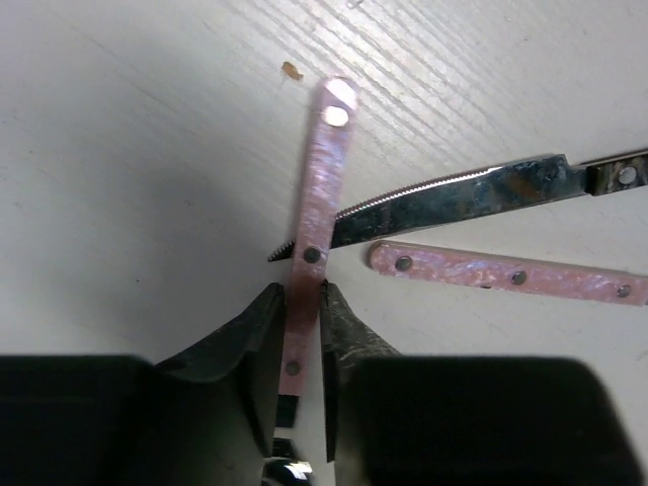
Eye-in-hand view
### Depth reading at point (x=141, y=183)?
13.1 centimetres.

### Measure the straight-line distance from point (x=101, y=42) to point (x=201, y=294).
8.7 centimetres.

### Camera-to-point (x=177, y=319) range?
14.9 centimetres.

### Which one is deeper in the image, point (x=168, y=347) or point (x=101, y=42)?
Point (x=168, y=347).

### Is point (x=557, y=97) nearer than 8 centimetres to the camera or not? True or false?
False.

